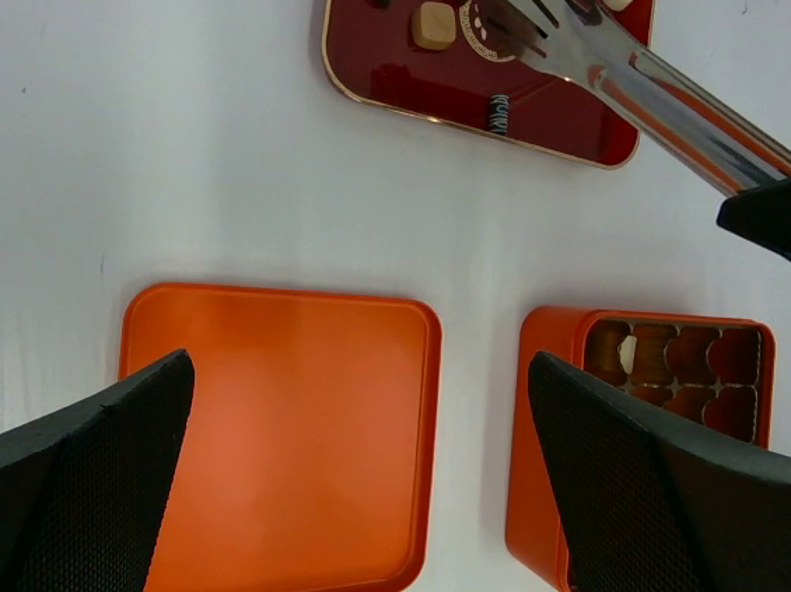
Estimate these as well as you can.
Which side of the orange lid located at column 297, row 508 are the gripper jaws on in the image, right or left?
Answer: right
To get to the red tray located at column 375, row 63, does the orange lid located at column 297, row 508 need to travel up or down in the frame?
Answer: up
Does a 0.6 m forward stroke of the gripper carry the fingertips past the red tray located at column 375, row 63?
Answer: yes
